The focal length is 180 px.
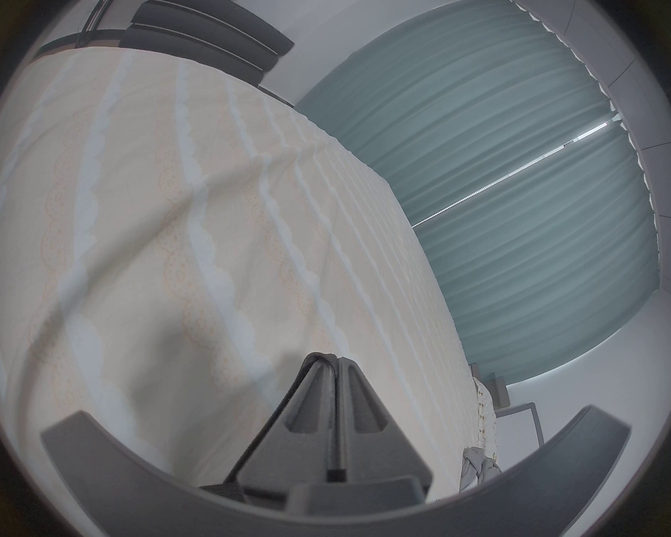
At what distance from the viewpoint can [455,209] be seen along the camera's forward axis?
3.608ft

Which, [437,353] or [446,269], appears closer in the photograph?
[437,353]

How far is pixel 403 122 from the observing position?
1092mm

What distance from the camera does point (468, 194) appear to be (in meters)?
1.03

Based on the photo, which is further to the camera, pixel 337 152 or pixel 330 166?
pixel 337 152

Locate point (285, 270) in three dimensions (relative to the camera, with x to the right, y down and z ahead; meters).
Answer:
(-0.040, 0.001, 0.142)

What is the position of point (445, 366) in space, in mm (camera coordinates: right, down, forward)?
(314, 280, 436)

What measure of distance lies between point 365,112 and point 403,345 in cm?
167.8

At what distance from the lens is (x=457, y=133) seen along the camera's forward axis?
3.103ft

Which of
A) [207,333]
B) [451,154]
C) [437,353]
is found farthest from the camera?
[451,154]

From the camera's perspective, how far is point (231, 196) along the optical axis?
127 millimetres

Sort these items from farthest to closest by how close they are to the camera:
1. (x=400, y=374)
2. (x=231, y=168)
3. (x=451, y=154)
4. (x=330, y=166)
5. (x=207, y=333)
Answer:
(x=451, y=154)
(x=330, y=166)
(x=400, y=374)
(x=231, y=168)
(x=207, y=333)

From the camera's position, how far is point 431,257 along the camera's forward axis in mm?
1260

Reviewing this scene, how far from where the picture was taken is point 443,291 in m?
1.26

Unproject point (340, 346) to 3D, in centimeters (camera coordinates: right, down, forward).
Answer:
(0.5, 6.9, 15.6)

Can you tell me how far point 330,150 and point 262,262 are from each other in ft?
1.23

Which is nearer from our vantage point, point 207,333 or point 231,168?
point 207,333

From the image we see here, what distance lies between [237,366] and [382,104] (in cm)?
174.8

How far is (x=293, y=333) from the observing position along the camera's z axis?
0.409 ft

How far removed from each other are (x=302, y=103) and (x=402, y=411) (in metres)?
2.23

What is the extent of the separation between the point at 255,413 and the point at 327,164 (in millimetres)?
375

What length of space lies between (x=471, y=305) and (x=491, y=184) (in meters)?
0.88

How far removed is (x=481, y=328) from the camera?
117.2 centimetres
